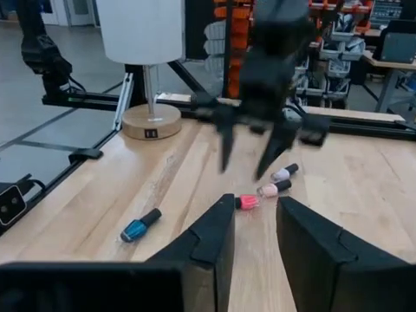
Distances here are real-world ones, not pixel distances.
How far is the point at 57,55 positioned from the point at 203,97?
0.576 m

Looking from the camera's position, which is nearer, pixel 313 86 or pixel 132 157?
pixel 132 157

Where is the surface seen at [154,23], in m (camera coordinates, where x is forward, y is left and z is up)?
(0.516, 0.096, 0.242)

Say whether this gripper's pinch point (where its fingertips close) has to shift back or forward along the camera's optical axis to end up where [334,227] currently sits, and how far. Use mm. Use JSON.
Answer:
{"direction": "back", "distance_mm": 35}

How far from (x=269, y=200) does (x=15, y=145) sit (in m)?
2.505

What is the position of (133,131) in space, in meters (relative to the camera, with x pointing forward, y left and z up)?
(0.636, 0.164, 0.055)

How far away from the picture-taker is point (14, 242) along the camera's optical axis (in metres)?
0.382

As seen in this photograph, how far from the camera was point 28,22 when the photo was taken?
65.7 centimetres

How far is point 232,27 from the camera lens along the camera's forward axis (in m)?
2.498

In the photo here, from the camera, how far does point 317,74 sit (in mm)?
2212

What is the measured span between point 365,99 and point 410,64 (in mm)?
1427

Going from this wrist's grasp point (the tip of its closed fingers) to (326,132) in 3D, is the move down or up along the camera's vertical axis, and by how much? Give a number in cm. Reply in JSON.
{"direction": "up", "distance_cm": 4.9}

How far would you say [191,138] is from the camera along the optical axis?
0.652 meters

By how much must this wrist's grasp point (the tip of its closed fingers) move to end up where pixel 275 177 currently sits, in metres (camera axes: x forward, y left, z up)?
(0.389, -0.103, -0.019)

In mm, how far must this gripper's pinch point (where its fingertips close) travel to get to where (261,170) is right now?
231

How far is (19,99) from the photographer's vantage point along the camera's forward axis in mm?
3269

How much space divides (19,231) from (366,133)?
73.2 cm

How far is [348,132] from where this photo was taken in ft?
2.242

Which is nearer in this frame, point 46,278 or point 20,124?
point 46,278

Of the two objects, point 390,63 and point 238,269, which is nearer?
point 238,269

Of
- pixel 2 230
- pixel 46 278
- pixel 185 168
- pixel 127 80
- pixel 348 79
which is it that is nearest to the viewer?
pixel 46 278

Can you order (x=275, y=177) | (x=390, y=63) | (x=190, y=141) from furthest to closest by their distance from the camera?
(x=390, y=63), (x=190, y=141), (x=275, y=177)

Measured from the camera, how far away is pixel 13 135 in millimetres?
2487

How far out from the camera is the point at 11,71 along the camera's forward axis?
4.171 metres

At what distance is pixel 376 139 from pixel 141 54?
1.908 ft

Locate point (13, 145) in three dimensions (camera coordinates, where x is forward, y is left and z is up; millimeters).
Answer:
(2336, 1559, 80)

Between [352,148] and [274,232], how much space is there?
1.154 ft
